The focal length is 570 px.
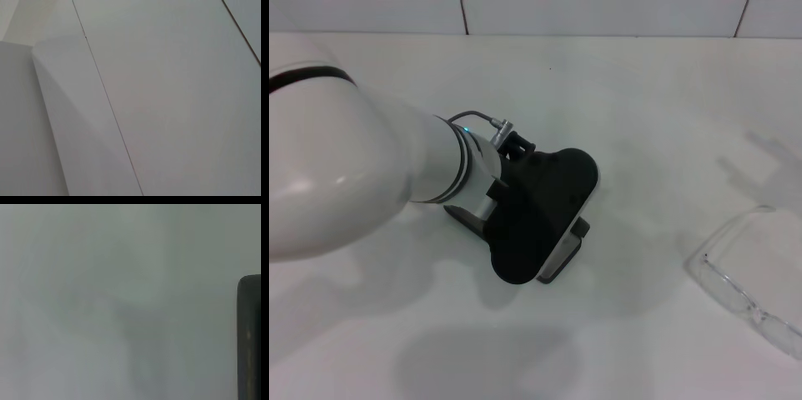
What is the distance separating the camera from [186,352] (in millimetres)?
278

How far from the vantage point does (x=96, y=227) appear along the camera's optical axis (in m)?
0.285

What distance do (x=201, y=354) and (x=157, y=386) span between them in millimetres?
29

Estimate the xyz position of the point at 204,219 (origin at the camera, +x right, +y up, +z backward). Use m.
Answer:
(0.034, 0.037, -0.259)

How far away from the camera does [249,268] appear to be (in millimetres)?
255

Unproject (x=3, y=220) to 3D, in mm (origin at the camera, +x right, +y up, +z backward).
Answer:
(-68, 43, -305)

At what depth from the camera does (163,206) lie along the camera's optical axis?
266 millimetres

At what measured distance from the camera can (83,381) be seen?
1.001 feet

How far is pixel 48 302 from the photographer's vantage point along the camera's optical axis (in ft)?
1.001

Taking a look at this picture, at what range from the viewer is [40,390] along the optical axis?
1.044ft

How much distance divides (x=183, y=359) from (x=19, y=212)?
0.114 metres

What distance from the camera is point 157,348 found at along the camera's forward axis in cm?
28.4

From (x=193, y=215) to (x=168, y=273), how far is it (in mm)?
30

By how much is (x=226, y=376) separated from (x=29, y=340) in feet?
0.360

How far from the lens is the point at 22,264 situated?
1.011ft

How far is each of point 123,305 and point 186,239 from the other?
4.8 centimetres

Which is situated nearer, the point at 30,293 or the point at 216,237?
the point at 216,237

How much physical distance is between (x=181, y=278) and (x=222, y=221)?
3.4cm

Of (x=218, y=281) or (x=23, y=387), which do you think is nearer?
(x=218, y=281)

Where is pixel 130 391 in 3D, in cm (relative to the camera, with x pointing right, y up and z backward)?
(0.0, -4.5, -29.5)

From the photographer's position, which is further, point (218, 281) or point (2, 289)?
point (2, 289)
